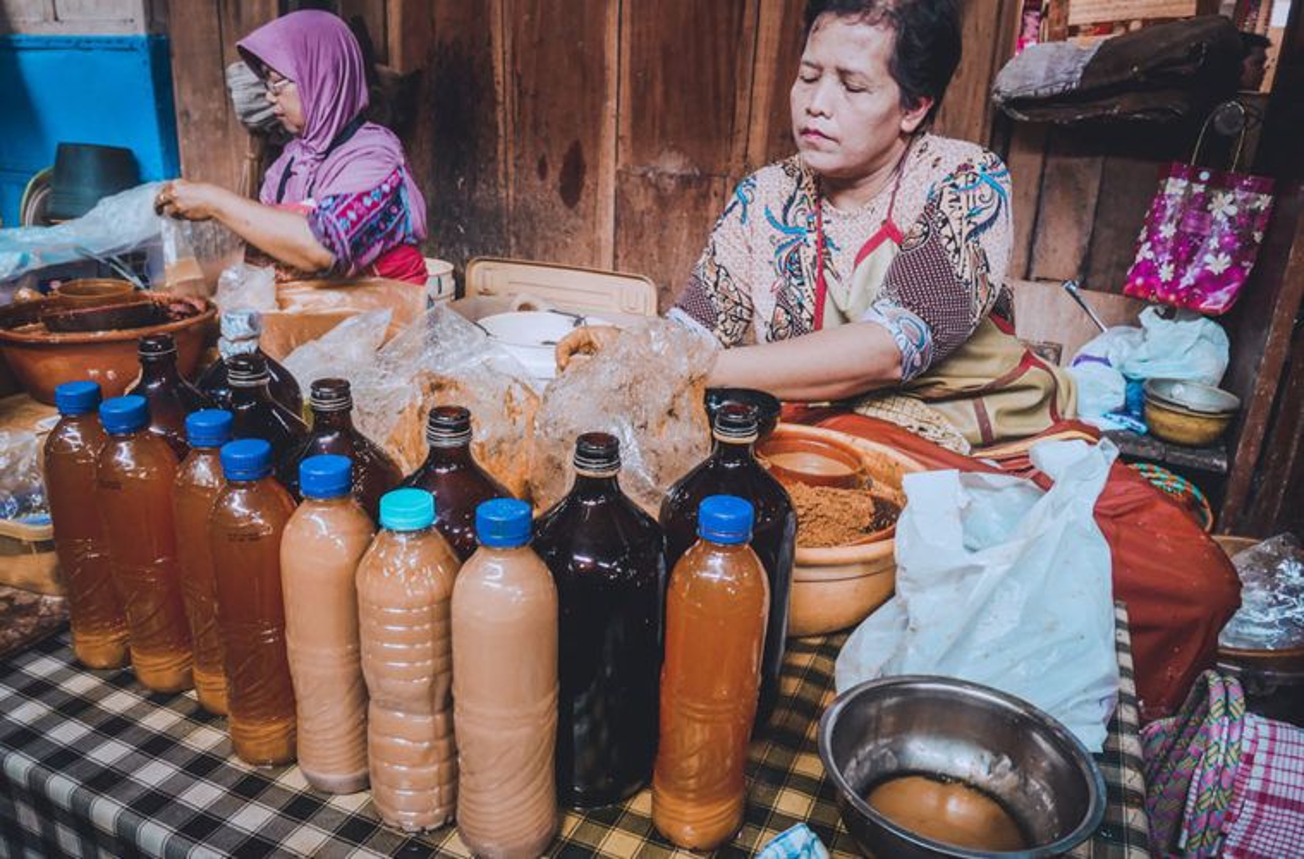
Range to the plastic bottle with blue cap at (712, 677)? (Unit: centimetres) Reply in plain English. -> Looking through the camera, the plastic bottle with blue cap at (712, 677) is about 68.3 cm away.
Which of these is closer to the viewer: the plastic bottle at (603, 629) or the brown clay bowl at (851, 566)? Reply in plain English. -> From the camera's viewpoint, the closer of the plastic bottle at (603, 629) and the brown clay bowl at (851, 566) is the plastic bottle.
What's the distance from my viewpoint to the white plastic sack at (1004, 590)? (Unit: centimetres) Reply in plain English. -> The scene depth at the white plastic sack at (1004, 590) is 84.5 cm.
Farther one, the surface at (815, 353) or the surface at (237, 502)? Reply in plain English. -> Of the two, the surface at (815, 353) and the surface at (237, 502), the farther is the surface at (815, 353).
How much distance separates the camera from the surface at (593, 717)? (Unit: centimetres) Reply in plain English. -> The depth of the surface at (593, 717) is 72.6 cm.
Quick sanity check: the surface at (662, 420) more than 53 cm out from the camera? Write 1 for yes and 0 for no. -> 1
